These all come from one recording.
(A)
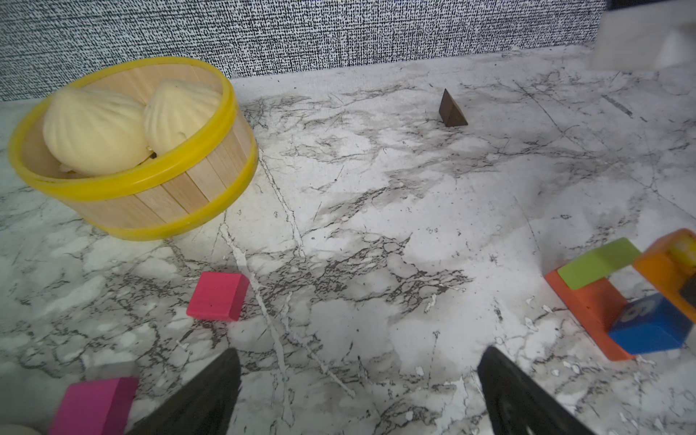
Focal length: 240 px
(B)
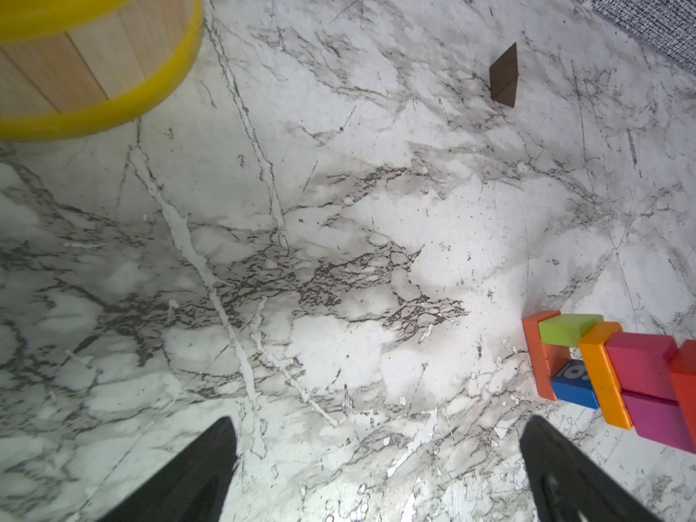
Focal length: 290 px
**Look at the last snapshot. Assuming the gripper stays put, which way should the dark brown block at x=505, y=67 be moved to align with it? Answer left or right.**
Left.

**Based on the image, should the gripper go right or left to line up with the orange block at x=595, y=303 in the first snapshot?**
Right.

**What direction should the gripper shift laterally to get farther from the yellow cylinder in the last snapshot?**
Right.

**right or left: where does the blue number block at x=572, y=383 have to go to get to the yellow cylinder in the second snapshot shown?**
Left.

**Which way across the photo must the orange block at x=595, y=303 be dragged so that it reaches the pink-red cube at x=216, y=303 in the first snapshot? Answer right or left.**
Left.

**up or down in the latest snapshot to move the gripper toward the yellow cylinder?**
Up.

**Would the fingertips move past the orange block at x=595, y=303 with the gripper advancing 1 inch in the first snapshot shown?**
No.

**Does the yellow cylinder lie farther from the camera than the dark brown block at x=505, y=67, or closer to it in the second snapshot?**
Closer.

